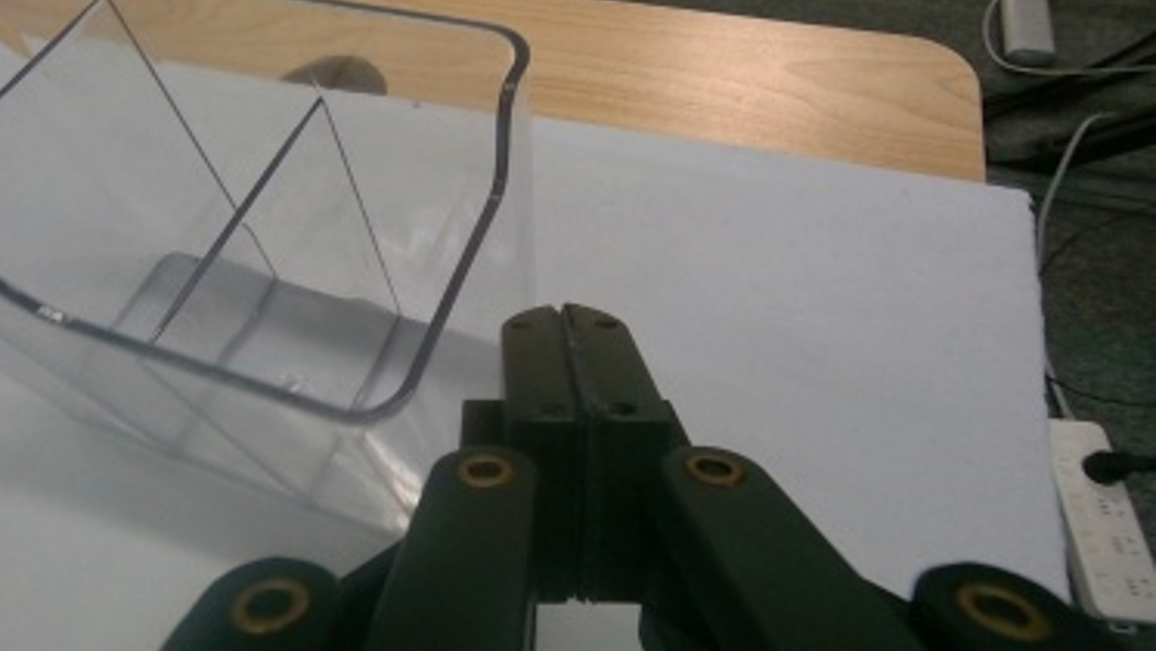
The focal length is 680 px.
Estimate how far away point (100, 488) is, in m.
0.18
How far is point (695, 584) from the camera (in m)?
0.06
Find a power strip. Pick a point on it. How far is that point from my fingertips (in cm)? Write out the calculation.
Where the fingertips would meet: pixel (551, 364), depth ≈ 11.2 cm
Power strip: pixel (1104, 513), depth ≈ 73.1 cm
Forward = object depth − fingertip depth = 73.1 − 11.2 = 61.9 cm
Right of the fingertips ≈ 65.4 cm
Down from the fingertips ≈ 19.9 cm
Total distance = √(forward² + right² + down²) = √(61.9² + 65.4² + 19.9²) = 92.2 cm
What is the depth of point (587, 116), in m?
0.26
